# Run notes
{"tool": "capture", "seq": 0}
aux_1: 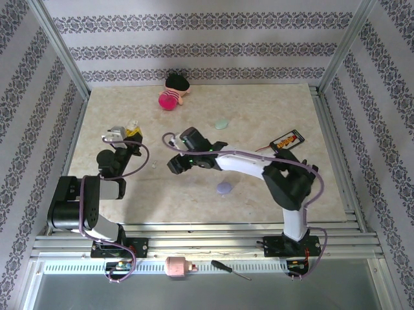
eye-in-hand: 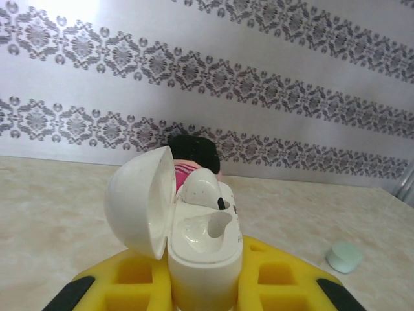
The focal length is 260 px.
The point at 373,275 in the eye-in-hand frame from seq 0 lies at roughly 39.3 centimetres from the camera.
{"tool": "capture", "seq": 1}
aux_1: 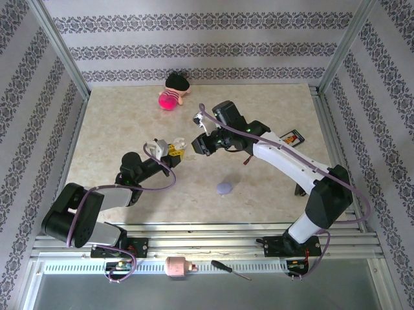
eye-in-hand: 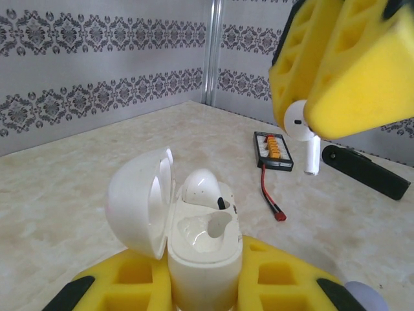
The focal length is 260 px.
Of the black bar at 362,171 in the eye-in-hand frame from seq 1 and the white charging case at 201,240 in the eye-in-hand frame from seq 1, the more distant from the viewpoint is the black bar.
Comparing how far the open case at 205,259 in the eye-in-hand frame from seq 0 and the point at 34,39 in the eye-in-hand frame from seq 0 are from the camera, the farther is the point at 34,39 in the eye-in-hand frame from seq 0.
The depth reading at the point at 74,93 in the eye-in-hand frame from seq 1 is 53.0 centimetres.
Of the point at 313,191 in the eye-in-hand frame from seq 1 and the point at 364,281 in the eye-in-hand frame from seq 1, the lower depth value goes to the point at 364,281 in the eye-in-hand frame from seq 1.
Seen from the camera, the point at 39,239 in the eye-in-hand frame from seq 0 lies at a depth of 29.6 centimetres.
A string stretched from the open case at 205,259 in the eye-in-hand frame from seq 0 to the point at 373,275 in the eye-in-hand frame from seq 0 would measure 45.5 centimetres.
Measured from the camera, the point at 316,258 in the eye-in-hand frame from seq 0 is 39.5 centimetres away.
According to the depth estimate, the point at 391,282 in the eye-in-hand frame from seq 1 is 28.8 centimetres from the camera.
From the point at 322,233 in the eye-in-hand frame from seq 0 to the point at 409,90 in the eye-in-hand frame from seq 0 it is 47.3 centimetres.
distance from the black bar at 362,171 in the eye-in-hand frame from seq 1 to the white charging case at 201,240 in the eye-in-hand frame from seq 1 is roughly 50.1 centimetres
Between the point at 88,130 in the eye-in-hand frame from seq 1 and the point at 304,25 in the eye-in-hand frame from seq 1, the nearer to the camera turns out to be the point at 304,25 in the eye-in-hand frame from seq 1.
